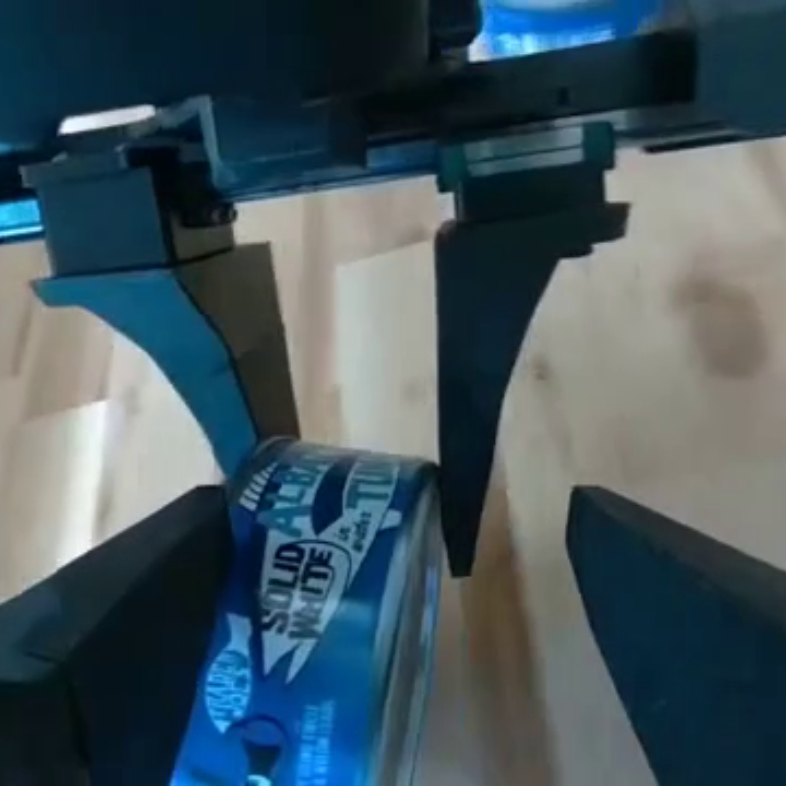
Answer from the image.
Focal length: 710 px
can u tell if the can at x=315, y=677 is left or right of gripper left
